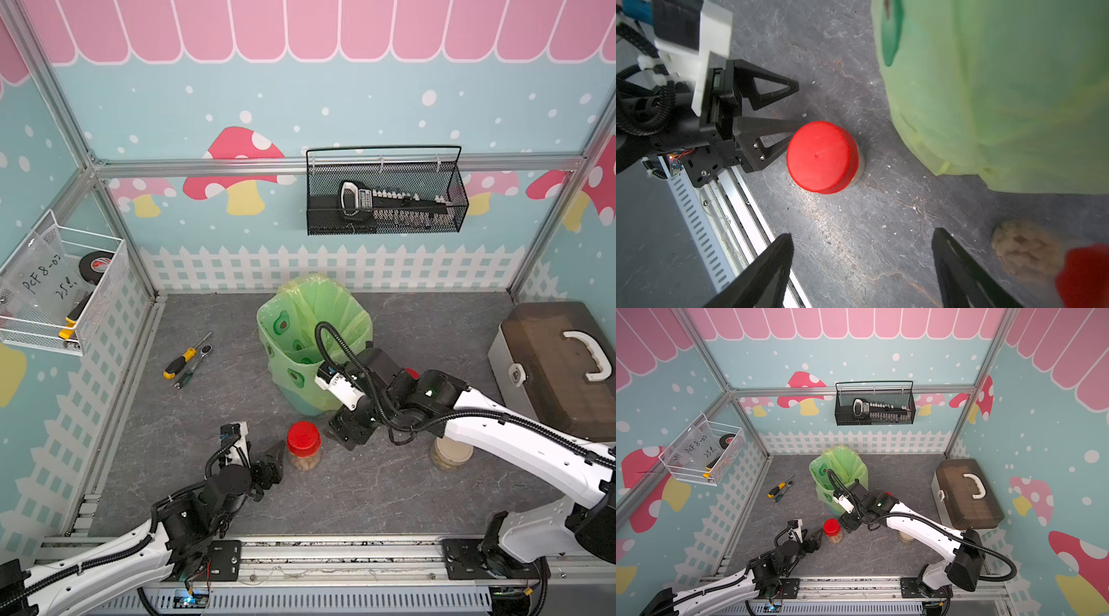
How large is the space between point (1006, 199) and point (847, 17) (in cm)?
40.1

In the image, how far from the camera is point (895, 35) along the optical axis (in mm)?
91

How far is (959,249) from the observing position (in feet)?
0.254

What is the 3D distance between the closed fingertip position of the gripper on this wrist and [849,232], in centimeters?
19.9

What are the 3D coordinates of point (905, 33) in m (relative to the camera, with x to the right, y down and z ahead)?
(0.022, -0.052, 0.083)

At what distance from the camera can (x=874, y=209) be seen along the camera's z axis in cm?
27.9

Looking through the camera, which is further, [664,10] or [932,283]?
[932,283]

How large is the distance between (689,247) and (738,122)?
0.289 meters

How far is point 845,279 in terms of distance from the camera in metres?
0.270

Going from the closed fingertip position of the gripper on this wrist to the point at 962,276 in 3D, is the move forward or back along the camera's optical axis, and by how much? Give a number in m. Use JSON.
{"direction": "back", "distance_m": 0.026}

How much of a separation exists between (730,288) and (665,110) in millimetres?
204

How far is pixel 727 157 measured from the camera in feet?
0.650

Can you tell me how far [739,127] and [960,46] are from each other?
0.629 feet

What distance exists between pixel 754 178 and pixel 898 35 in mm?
320

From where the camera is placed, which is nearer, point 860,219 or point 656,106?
point 656,106

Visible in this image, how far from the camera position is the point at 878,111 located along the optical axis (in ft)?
0.985

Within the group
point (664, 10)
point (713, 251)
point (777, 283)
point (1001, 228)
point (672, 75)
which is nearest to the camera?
point (777, 283)

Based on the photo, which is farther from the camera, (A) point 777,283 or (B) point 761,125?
(B) point 761,125

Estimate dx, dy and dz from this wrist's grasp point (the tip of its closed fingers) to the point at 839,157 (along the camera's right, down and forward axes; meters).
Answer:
(-0.018, -0.044, 0.067)

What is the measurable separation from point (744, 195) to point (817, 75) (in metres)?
0.245

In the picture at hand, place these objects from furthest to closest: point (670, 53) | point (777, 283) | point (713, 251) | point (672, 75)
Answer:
point (713, 251), point (672, 75), point (670, 53), point (777, 283)

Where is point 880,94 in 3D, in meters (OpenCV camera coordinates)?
(0.039, -0.090, 0.304)

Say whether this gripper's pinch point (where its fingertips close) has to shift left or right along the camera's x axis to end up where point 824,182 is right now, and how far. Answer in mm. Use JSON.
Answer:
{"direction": "left", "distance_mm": 33}

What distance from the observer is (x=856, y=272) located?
0.884 feet

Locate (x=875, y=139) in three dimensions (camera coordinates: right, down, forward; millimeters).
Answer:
(29, -15, 294)

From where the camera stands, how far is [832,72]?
32.0 centimetres

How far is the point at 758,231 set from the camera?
29.7cm
